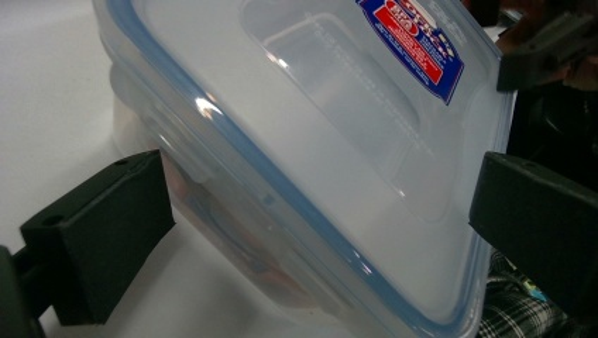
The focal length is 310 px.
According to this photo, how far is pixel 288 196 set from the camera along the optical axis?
0.220ft

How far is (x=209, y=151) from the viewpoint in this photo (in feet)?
0.212

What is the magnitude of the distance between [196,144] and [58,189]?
6.9cm

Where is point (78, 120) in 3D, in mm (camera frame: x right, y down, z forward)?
(-82, -18, 112)

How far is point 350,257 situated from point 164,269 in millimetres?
72

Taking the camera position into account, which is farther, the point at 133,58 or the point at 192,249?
the point at 192,249

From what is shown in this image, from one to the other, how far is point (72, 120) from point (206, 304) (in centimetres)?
8.3

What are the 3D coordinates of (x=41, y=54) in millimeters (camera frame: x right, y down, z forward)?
(-98, -44, 115)

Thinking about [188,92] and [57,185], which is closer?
[188,92]

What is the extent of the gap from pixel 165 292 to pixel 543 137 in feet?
1.408

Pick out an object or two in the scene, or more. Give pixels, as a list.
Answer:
- box (310, 141)

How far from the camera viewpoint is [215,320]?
0.109 m

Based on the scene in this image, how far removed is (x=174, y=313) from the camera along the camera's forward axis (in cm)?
10.3

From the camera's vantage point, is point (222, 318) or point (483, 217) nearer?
point (483, 217)

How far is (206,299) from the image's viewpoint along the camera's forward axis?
0.363ft

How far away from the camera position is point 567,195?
6.6 cm

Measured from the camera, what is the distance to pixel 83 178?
0.106 meters

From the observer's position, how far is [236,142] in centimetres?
6.5
